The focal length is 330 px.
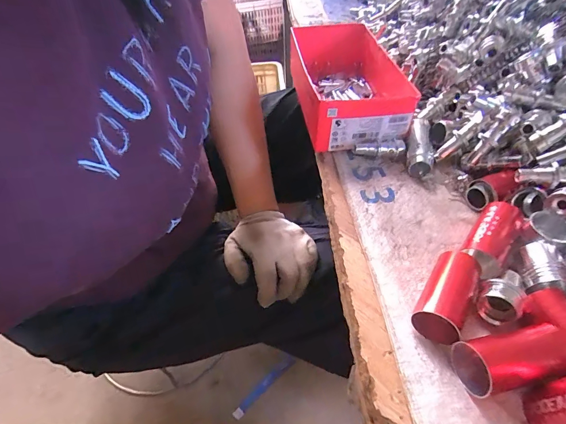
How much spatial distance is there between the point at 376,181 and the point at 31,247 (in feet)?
0.914

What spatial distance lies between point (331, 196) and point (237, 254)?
144 millimetres

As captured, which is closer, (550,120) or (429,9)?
(550,120)

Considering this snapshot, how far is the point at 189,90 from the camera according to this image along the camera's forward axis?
28.3 cm

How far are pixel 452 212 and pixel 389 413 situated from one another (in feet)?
0.591

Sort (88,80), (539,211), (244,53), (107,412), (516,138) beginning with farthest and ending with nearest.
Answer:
(107,412) > (244,53) > (516,138) > (539,211) > (88,80)

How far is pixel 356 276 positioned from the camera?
0.830 ft

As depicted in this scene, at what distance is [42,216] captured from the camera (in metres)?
0.203

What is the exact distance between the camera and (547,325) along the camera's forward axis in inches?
8.14

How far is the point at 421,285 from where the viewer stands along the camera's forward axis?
0.802 feet

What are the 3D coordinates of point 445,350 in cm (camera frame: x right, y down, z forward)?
(10.4, 8.9, 21.0)

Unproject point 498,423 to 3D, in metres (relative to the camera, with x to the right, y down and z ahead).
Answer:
(0.122, 0.120, 0.185)

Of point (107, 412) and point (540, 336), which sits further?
point (107, 412)

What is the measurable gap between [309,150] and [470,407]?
75.7 cm

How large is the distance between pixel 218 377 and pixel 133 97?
70.4 centimetres

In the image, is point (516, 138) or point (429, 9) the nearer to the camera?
point (516, 138)

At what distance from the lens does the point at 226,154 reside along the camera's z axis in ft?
1.374

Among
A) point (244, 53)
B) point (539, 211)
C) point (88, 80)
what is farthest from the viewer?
point (244, 53)

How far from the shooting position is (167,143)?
9.88 inches

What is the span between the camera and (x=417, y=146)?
33.1 cm

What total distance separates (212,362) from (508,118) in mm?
763

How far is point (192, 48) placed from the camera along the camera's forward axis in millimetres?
281

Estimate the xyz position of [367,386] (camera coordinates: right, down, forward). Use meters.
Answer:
(0.052, 0.108, 0.203)
